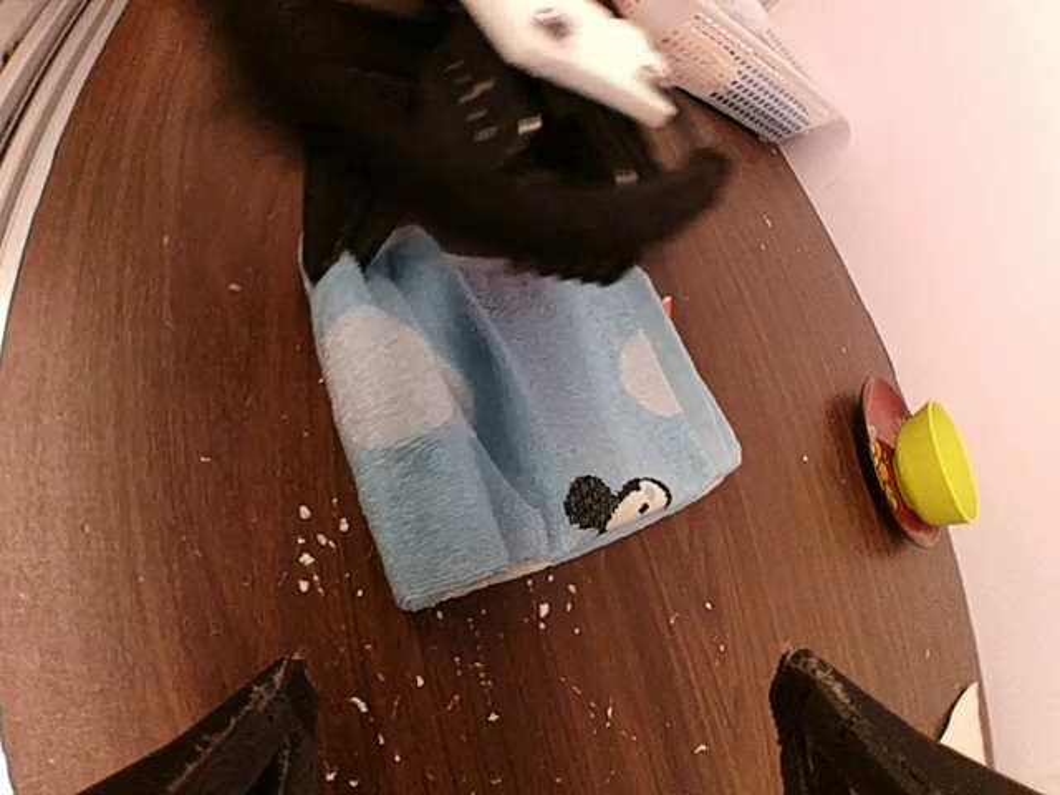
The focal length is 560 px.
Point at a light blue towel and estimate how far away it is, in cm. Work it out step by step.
Location: (524, 418)
Edges: (475, 261), (577, 553)
Apparent size = sqrt((577 - 475)^2 + (553 - 261)^2) = 309 px
Physical size: about 12.0 cm
Depth = focal length * physical size / apparent size = 560 * 12.0 / 309 = 21.7 cm
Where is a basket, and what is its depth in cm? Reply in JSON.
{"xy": [741, 73], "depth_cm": 47.5}
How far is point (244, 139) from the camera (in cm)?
20.5
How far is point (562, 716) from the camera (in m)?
0.18
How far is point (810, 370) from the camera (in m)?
0.40
